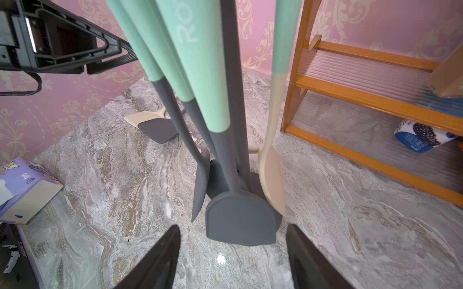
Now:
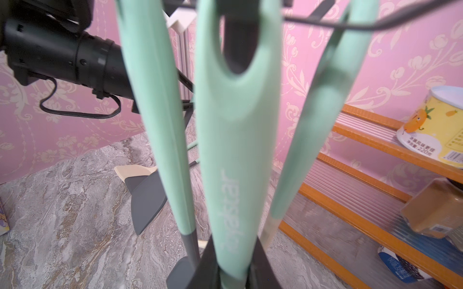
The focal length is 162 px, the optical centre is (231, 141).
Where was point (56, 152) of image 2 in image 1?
[68, 119]
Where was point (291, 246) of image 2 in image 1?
[307, 147]
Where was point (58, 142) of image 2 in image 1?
[64, 109]
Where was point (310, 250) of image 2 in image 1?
[325, 146]
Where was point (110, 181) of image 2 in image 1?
[126, 131]
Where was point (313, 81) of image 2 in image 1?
moved
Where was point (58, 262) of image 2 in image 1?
[112, 198]
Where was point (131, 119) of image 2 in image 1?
[122, 69]
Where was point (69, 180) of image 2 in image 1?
[91, 139]
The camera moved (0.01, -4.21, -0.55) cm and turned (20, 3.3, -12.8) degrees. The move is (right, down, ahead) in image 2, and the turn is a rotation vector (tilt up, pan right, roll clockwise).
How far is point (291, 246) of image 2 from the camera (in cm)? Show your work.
Match in image 1: (307, 147)
Lens distortion: small, but non-square pixels can throw off triangulation
Depth by eye ≈ 38.2 cm
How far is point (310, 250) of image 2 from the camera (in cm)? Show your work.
Match in image 1: (325, 146)
Lens distortion: small, but non-square pixels can throw off triangulation
Depth by eye ≈ 35.9 cm
